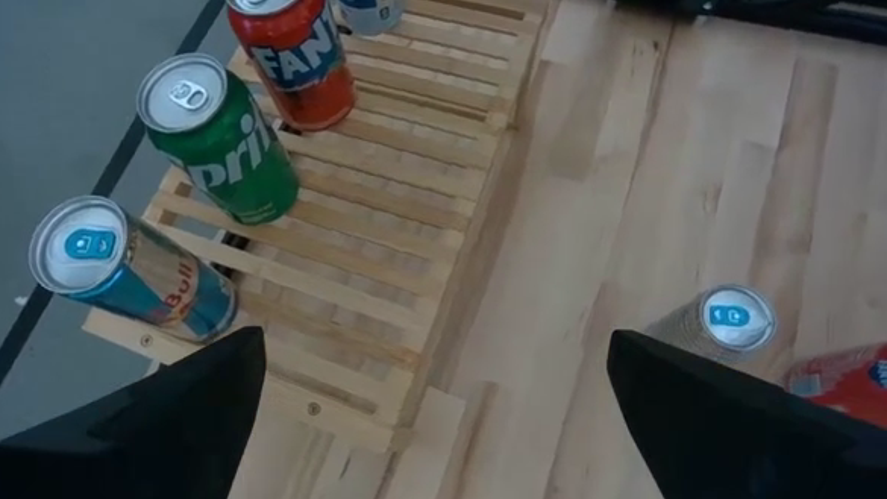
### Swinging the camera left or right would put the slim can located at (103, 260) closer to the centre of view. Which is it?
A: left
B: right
A: left

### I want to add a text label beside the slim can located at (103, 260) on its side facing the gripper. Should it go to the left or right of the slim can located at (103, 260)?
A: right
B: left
A: right

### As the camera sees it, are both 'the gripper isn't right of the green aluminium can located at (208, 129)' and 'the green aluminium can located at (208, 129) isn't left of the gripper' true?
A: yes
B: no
B: no

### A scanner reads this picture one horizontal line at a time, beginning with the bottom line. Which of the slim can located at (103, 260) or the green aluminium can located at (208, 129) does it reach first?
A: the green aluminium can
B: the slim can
B: the slim can

